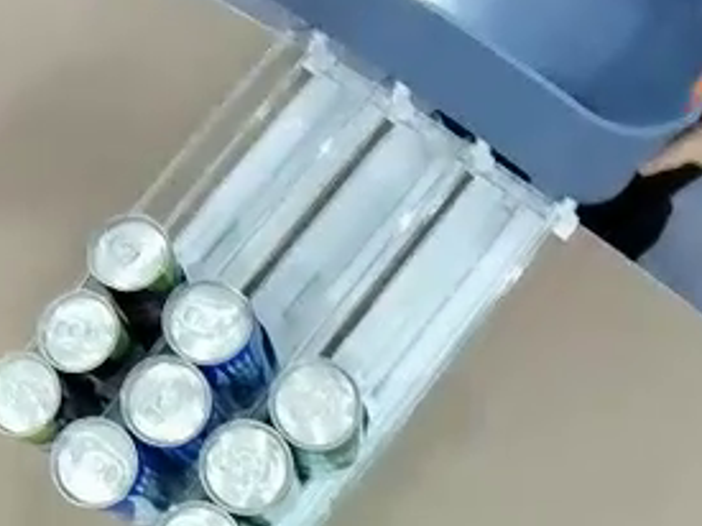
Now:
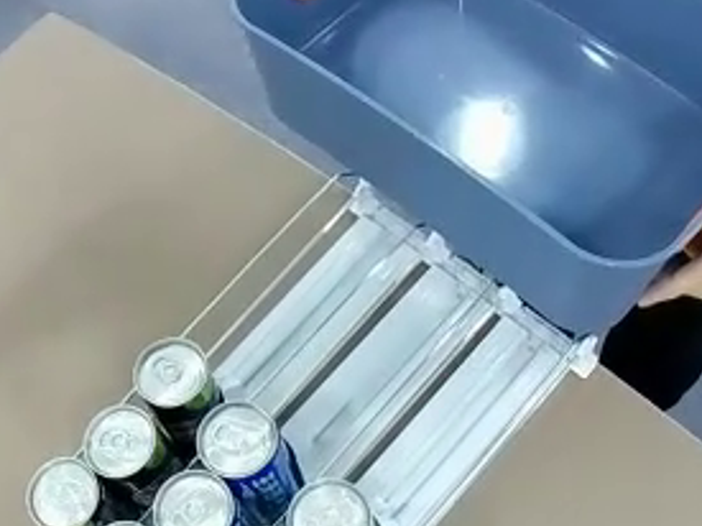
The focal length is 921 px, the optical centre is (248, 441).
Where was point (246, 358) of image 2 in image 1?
[205, 231]
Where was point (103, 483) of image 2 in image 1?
[64, 379]
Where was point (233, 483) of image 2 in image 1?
[208, 370]
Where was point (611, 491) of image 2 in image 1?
[600, 358]
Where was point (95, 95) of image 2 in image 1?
out of view
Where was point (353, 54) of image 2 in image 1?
out of view
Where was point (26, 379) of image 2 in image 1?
out of view
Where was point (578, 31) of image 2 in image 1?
out of view
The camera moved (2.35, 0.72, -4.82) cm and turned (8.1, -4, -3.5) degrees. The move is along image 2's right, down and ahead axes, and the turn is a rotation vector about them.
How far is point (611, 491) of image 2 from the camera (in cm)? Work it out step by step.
Same point in image 1: (600, 358)
Lens distortion: too large to triangulate
Estimated depth ≈ 66.2 cm
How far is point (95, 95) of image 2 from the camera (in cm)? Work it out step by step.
Same point in image 1: out of view, so can't triangulate
Estimated depth ≈ 87.3 cm
